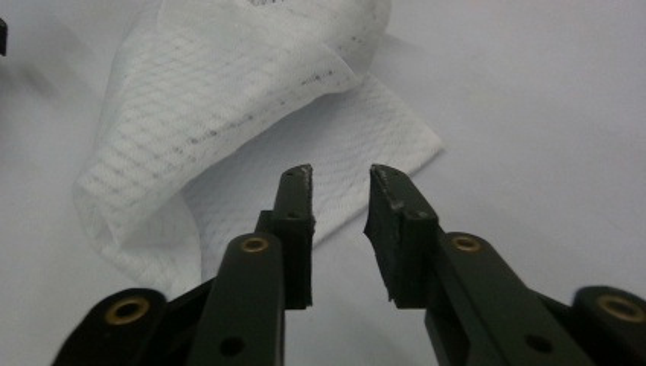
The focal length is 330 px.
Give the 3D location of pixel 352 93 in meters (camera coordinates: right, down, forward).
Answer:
(0.018, -0.052, 0.196)

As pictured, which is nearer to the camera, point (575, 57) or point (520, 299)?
point (520, 299)

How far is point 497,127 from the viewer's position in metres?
0.170

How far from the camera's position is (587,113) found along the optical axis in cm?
16.6

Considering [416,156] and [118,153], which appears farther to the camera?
[416,156]

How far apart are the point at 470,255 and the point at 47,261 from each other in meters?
0.211

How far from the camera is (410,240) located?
2.94 inches

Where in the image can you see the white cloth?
(230, 115)

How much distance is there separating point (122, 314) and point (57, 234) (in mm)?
169

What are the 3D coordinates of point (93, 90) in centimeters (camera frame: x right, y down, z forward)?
(-16.6, -6.7, 23.8)

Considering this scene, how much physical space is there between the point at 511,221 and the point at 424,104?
0.077m

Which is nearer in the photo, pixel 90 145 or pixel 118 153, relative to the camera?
pixel 118 153

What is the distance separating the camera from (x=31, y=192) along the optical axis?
0.203 m

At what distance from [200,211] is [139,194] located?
2.11 inches

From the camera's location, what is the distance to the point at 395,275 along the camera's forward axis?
0.258 ft

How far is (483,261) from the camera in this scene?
66 mm

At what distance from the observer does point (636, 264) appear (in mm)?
131

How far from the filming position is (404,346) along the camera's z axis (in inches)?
5.13
